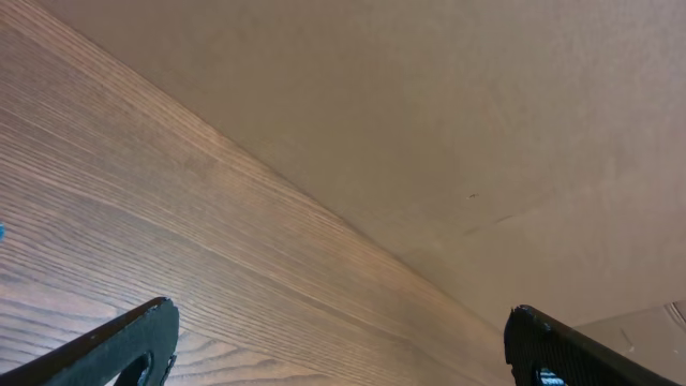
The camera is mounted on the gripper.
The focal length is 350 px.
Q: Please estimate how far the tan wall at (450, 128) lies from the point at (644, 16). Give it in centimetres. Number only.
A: 21.9
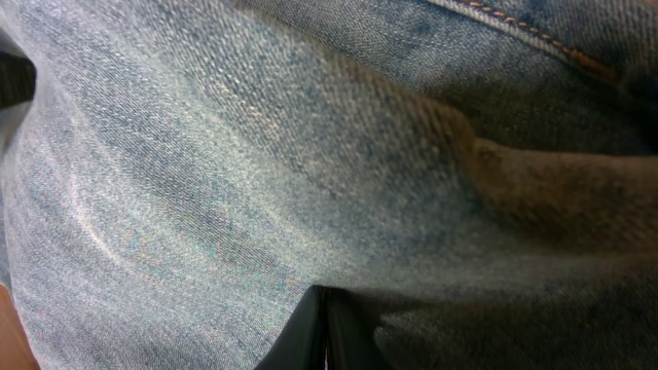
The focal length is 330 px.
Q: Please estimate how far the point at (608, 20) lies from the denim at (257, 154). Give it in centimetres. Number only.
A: 7.9
